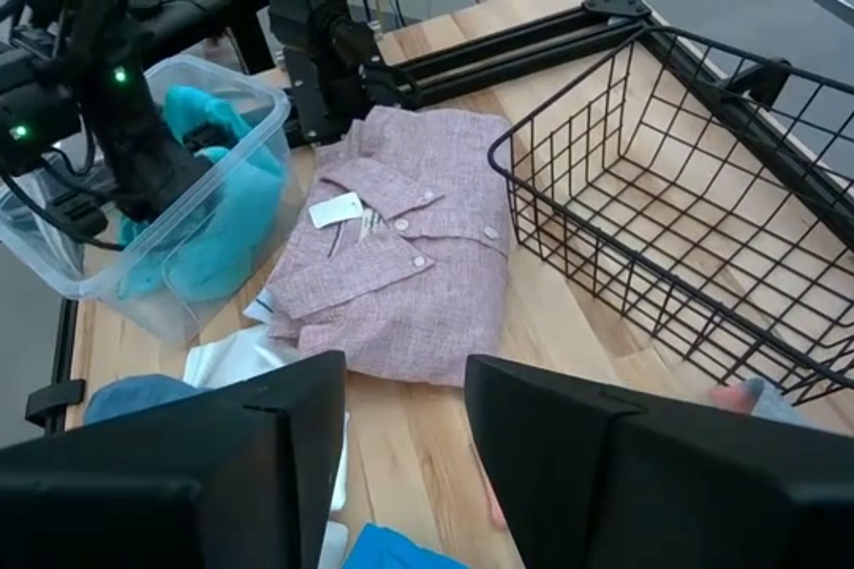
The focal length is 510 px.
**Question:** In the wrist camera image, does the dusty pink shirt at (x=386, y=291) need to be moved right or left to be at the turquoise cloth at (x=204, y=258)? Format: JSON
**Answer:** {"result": "left"}

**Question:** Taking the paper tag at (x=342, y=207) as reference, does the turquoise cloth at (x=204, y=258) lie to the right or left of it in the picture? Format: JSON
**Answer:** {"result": "left"}

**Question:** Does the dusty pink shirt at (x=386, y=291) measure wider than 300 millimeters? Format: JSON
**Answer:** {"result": false}

